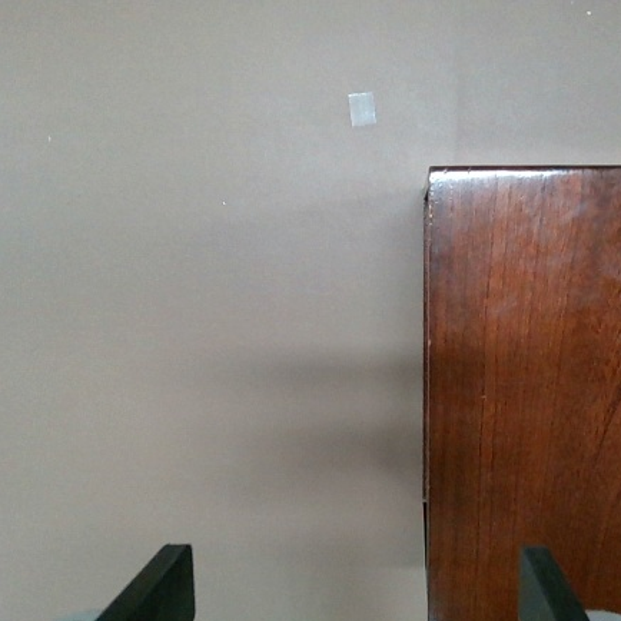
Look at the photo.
<question>What is the depth gap between the gripper fingertips and the box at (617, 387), along the approach direction only?
1) 2014 millimetres
2) 952 millimetres
3) 213 millimetres
4) 450 millimetres</question>
<answer>3</answer>
<question>How far sideways must you move the gripper to be aligned with the box?
1) 162 millimetres left
2) 162 millimetres right</question>
<answer>2</answer>
<question>Per the end effector's camera, does it need to go up or down to point at the box?
1) up
2) down</question>
<answer>1</answer>
